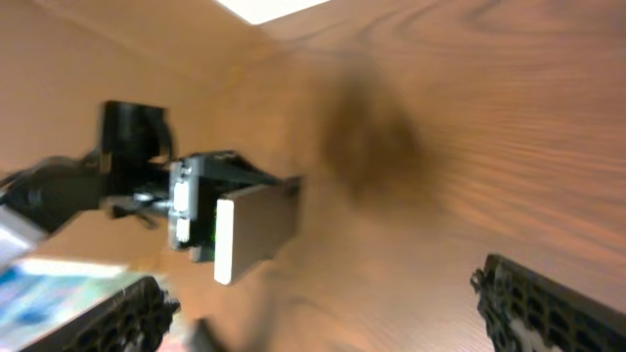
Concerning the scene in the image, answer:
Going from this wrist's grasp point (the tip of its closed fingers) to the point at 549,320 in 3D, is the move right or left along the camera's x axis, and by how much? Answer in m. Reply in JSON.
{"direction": "right", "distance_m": 0.051}

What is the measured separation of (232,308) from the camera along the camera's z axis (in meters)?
0.609

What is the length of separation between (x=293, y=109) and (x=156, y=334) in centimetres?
57.6

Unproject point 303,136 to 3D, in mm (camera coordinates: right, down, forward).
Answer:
(-12, -70, 588)

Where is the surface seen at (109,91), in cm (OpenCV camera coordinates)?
(-51.3, -21.2, 80.2)

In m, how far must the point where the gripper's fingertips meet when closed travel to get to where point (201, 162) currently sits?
0.242

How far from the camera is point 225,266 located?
0.858 ft

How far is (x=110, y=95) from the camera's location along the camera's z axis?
0.805 metres

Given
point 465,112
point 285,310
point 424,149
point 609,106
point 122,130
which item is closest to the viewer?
point 609,106

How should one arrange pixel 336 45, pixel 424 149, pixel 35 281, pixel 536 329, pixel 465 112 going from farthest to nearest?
pixel 35 281
pixel 336 45
pixel 424 149
pixel 465 112
pixel 536 329

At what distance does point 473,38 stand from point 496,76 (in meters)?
0.066

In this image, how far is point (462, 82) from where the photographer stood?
1.236 ft

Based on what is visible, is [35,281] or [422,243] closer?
[422,243]

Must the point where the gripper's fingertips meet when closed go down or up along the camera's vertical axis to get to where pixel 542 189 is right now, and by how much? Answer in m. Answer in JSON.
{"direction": "up", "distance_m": 0.021}

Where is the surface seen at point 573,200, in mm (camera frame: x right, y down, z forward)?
(225, 23, 269)

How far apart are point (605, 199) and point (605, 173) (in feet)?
0.073

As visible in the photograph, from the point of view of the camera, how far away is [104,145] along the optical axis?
1.091 feet

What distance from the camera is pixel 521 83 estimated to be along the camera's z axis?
326 mm

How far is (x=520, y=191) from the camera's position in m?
0.300

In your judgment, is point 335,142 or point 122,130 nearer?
point 122,130

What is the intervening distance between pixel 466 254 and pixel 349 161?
8.43 inches

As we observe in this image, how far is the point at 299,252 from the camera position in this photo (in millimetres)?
511

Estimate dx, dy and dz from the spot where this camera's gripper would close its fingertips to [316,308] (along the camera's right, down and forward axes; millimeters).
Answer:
(9, 156, 357)

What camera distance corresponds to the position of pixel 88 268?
86.8 cm

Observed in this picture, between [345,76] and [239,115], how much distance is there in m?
0.375

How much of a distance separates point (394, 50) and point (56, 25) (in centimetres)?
76.5

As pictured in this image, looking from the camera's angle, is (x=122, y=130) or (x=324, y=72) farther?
(x=324, y=72)
